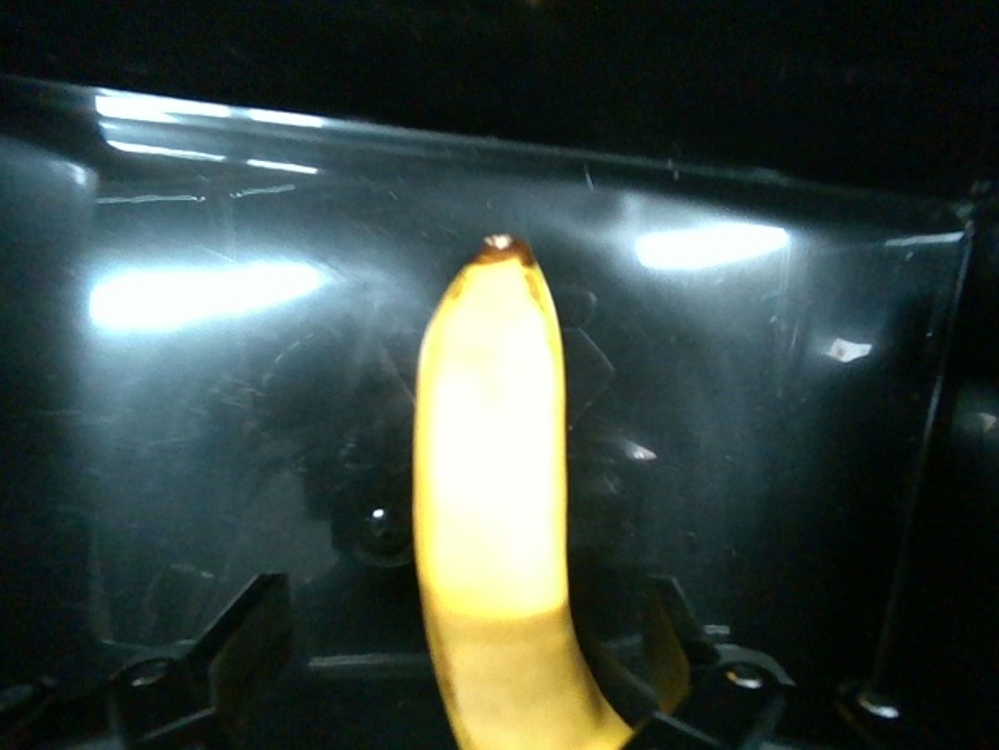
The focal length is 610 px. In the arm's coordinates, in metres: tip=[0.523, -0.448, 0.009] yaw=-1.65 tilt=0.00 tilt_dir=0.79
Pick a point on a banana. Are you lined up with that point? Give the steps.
Banana: at (490, 517)
Going straight down, the gripper lands at: (466, 610)
Error right in the picture ≈ 0.008 m
Error up in the picture ≈ 0.035 m
Picture right, in the arm's axes = (cos(yaw), sin(yaw)) = (cos(-1.65), sin(-1.65)) = (-0.079, -0.997)
Picture up, in the arm's axes = (-sin(yaw), cos(yaw)) = (0.997, -0.079)
Move = error right × picture right + error up × picture up = 0.008 × (-0.079, -0.997) + 0.035 × (0.997, -0.079) = (0.034, -0.011) m
New position = tip + move = (0.523, -0.448) + (0.034, -0.011) = (0.557, -0.459) m
Distance to move = √(0.034² + (-0.011)²) = 0.036 m
Lined up (within 0.02 m)? 0.036 ≥ 0.02, so no
